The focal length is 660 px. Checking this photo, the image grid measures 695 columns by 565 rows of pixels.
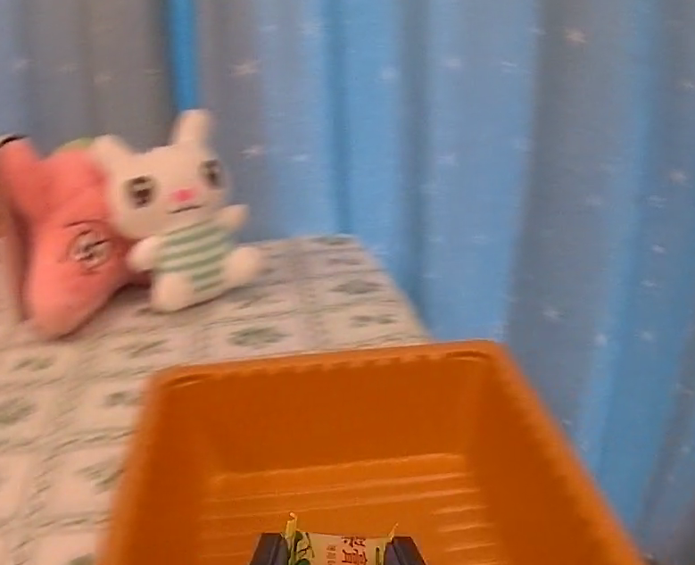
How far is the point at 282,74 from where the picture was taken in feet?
2.53

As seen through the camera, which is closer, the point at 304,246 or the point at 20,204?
the point at 20,204

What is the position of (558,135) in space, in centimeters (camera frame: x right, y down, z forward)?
(26.4, -19.2, 80.6)

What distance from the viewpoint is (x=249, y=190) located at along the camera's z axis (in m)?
0.83

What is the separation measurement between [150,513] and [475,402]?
0.20 meters

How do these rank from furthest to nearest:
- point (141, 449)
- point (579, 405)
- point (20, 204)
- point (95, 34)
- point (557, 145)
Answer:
1. point (579, 405)
2. point (557, 145)
3. point (95, 34)
4. point (20, 204)
5. point (141, 449)

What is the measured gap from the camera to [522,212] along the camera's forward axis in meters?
0.87

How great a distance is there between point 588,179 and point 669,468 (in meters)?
0.55

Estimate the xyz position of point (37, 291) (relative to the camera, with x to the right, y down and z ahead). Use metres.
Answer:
(-0.292, 0.001, 0.588)

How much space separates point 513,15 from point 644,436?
678 millimetres

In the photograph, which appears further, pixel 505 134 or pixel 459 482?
pixel 505 134

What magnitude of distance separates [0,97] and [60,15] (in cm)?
15.3

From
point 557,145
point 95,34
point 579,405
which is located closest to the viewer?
point 95,34

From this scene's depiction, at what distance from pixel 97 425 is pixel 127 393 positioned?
4.5cm

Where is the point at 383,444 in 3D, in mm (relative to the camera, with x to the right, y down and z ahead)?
(22, 98, 396)

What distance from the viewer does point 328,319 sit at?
1.947ft

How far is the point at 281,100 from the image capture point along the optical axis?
0.78 metres

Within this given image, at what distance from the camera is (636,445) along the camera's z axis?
1.00 metres

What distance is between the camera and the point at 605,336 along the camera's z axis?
871mm

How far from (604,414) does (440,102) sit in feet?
1.66

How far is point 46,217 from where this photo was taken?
624 millimetres

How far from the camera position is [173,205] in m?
0.60

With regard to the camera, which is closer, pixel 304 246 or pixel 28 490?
pixel 28 490
